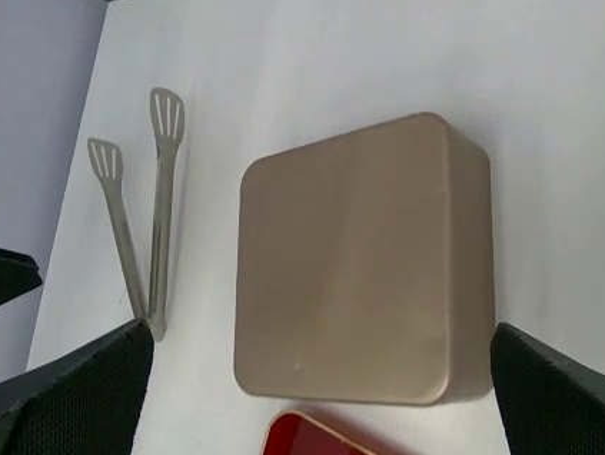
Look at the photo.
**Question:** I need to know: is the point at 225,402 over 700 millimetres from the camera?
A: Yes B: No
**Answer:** B

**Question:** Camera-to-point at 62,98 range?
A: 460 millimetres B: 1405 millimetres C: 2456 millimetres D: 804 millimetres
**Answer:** D

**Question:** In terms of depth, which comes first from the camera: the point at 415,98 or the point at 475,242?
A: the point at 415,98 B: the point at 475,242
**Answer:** B

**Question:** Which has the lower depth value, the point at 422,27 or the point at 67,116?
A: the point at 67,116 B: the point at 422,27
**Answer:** B

